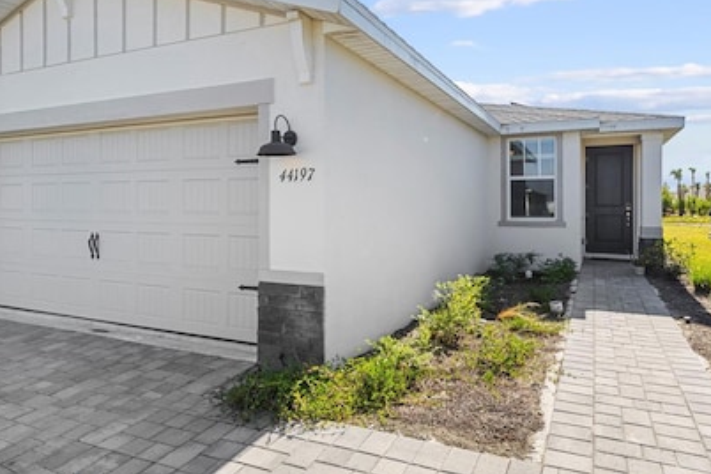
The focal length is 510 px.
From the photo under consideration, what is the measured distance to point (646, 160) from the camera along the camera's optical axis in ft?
32.0

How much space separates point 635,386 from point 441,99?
4.33 metres

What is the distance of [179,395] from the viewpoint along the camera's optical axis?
4.29 m

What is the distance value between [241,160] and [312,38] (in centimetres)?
148

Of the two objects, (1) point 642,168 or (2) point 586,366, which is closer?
(2) point 586,366

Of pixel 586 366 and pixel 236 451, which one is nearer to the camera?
pixel 236 451

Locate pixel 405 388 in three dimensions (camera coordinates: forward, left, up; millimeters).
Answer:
(4147, -418, -1211)

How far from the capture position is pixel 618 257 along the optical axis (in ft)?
36.6

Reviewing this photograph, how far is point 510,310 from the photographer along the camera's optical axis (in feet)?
21.8

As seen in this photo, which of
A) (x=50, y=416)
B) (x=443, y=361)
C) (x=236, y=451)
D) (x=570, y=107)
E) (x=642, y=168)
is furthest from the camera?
(x=570, y=107)

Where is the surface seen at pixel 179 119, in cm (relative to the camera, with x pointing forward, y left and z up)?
(553, 184, 125)

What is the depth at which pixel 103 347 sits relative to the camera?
565 centimetres

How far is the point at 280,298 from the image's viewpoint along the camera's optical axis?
4665mm

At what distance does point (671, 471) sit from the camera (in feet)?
9.42

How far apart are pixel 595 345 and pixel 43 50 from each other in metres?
7.07

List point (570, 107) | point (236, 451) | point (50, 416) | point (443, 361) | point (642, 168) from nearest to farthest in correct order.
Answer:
point (236, 451) < point (50, 416) < point (443, 361) < point (642, 168) < point (570, 107)

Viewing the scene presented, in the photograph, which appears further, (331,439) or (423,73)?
(423,73)

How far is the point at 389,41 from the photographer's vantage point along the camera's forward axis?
188 inches

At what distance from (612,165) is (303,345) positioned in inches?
363

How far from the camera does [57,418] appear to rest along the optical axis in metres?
3.95

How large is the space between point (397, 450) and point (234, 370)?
2114mm

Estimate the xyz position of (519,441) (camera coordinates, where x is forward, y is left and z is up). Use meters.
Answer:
(3.29, -1.07, -1.32)

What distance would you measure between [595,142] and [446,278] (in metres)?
5.46
